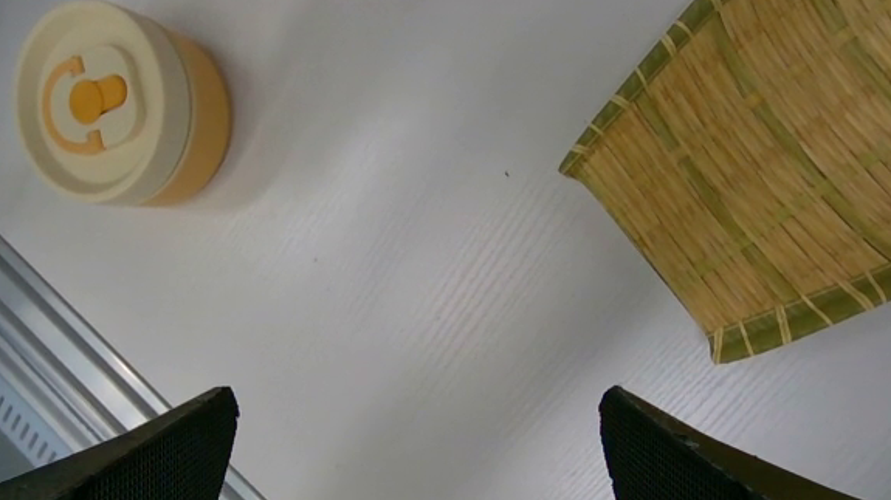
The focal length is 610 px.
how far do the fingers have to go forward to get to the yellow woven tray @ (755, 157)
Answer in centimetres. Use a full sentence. Measured along the approach axis, the fingertips are short of the yellow woven tray @ (755, 157) by 16.3 cm.
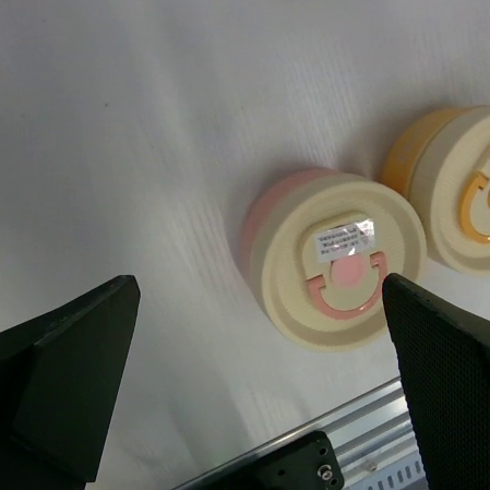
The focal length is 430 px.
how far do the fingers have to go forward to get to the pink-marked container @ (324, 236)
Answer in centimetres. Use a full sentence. Measured along the approach axis, the fingertips are short of the pink-marked container @ (324, 236) by 8.1 cm.
